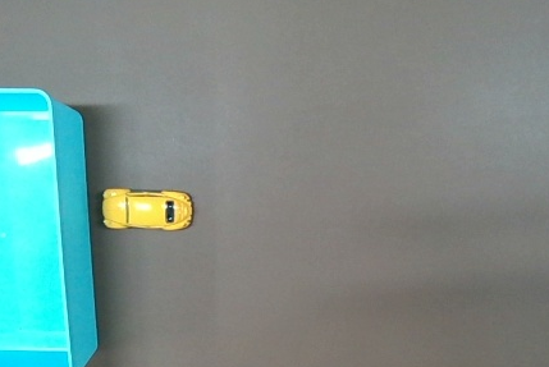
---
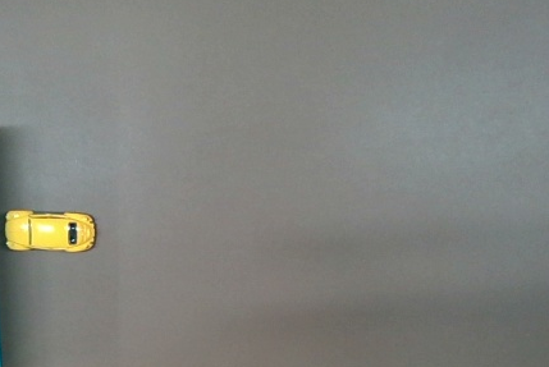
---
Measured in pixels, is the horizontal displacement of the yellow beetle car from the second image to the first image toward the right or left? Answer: Right
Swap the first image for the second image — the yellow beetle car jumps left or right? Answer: Left
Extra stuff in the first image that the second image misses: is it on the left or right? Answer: Left
